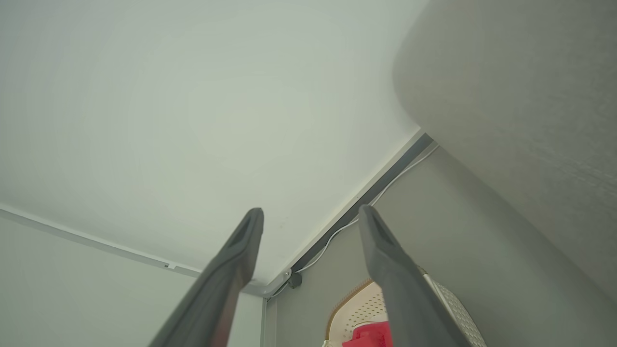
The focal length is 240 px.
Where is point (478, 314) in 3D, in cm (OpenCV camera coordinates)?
(32.8, 23.4, 44.3)

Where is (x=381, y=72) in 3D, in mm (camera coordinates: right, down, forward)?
(190, -312, 613)

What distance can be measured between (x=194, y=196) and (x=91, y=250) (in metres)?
0.42

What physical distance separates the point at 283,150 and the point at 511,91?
575 millimetres

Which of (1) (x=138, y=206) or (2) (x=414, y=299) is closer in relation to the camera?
(2) (x=414, y=299)

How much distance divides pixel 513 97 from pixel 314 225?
2.516 feet

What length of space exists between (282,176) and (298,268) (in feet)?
1.56

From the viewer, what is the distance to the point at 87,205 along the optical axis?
762 millimetres

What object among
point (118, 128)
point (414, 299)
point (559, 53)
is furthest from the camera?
point (118, 128)

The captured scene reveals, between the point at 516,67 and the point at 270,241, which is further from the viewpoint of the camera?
the point at 270,241

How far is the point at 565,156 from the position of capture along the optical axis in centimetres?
16.0

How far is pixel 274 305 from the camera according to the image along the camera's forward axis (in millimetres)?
1097

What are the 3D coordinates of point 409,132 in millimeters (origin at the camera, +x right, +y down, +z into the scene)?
(313, -183, 727)

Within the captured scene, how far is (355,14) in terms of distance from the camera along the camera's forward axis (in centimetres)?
53.1

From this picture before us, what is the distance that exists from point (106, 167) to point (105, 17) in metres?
0.40

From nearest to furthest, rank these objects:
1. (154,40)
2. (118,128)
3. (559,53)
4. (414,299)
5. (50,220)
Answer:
(414,299) → (559,53) → (154,40) → (118,128) → (50,220)

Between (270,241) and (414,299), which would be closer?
(414,299)

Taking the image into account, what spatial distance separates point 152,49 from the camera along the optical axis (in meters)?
0.53

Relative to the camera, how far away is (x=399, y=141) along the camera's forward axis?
742 millimetres

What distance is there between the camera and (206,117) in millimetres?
636

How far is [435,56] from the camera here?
31.6 centimetres

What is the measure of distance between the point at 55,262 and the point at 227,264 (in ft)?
3.36

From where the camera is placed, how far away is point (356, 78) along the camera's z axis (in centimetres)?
61.5
